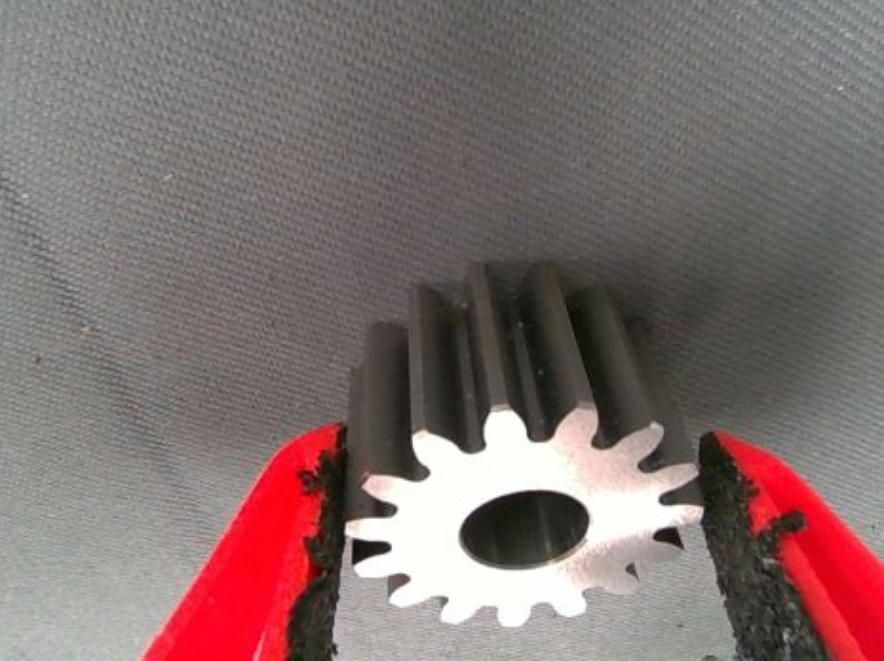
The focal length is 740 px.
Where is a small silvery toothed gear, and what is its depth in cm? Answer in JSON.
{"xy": [523, 468], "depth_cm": 7.9}
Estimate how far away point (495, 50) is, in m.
0.075
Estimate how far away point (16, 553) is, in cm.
11.9
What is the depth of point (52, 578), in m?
0.124
